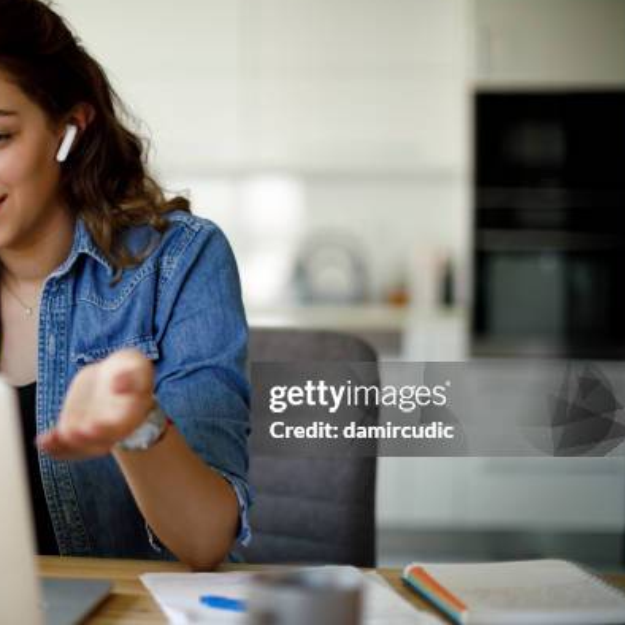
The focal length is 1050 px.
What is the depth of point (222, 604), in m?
0.87
